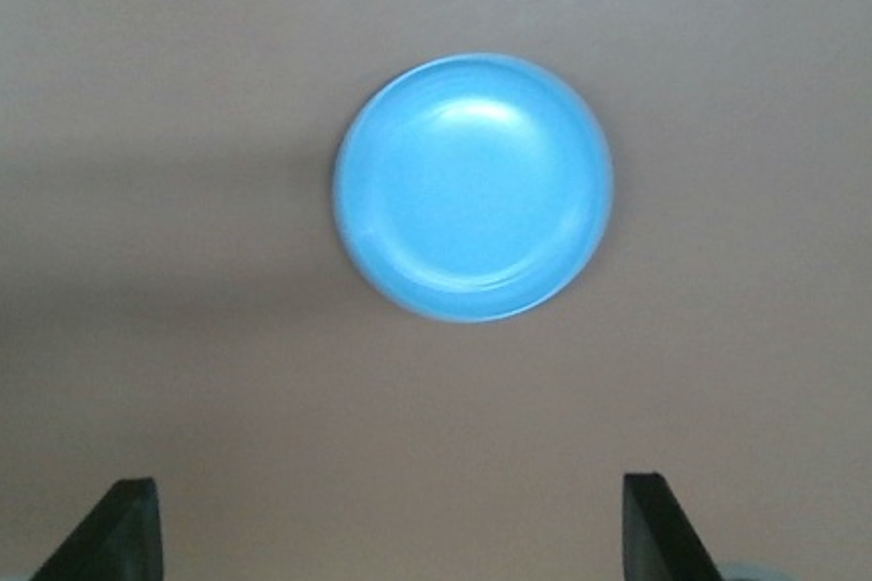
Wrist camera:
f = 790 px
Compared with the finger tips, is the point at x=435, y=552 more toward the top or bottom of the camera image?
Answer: bottom
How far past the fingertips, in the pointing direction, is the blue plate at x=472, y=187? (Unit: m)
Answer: 0.434 m
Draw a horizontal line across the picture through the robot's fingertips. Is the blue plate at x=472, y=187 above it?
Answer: yes
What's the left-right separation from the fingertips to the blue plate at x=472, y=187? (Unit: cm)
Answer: 3.5 cm to the right
